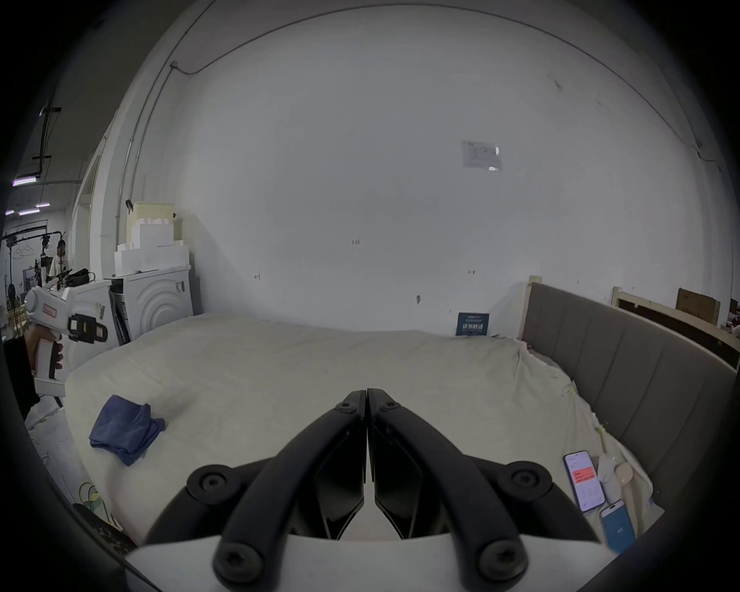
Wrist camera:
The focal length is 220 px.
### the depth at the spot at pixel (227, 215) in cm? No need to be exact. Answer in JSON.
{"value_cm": 123}

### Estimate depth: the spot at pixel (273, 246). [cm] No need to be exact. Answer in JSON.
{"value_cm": 121}

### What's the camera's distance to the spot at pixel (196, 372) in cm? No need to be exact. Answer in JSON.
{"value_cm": 59}

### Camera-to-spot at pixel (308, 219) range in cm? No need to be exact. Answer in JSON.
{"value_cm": 114}

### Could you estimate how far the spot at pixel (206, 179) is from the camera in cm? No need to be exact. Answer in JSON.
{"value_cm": 121}

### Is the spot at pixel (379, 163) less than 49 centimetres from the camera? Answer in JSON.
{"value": false}

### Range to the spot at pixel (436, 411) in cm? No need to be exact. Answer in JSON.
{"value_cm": 52}

